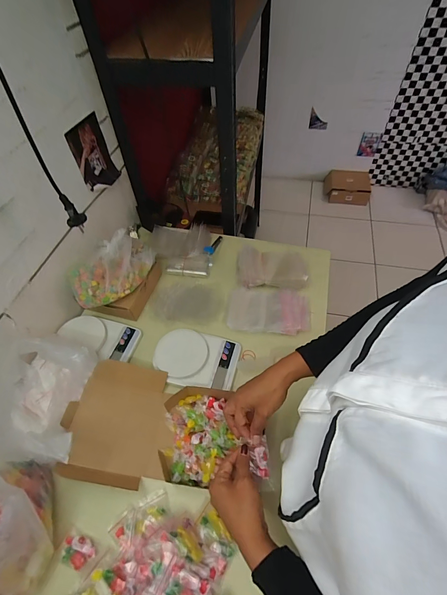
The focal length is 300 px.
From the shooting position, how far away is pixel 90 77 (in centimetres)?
65.1

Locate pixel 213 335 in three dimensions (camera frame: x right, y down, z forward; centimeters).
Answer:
(-2.3, 9.0, 72.8)

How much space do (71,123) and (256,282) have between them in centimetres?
53.3

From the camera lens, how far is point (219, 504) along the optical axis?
16.39 inches

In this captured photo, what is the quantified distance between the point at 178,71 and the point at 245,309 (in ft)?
1.79

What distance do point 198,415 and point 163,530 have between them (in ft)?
0.61

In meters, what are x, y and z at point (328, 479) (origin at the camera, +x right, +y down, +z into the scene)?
(0.087, 0.152, 0.255)

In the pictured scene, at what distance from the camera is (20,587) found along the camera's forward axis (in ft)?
1.45

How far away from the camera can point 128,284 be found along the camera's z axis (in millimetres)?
727

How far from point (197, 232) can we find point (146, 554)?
2.292 ft

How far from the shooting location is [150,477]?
564mm

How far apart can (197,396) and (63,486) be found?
28.4cm

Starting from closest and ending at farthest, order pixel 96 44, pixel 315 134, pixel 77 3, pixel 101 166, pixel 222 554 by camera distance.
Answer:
pixel 222 554 → pixel 77 3 → pixel 96 44 → pixel 101 166 → pixel 315 134

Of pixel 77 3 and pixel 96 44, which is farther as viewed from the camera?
pixel 96 44

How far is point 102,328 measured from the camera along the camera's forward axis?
71.3 cm

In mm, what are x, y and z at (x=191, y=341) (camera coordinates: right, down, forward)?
(-72, 99, 689)

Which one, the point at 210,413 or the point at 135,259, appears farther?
the point at 135,259

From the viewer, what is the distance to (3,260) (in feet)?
1.79

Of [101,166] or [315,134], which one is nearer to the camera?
[101,166]

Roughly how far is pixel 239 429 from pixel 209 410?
0.13 metres

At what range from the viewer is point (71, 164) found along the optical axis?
2.150 feet

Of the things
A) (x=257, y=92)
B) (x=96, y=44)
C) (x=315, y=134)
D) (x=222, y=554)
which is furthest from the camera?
(x=315, y=134)

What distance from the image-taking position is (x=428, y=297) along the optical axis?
0.813ft
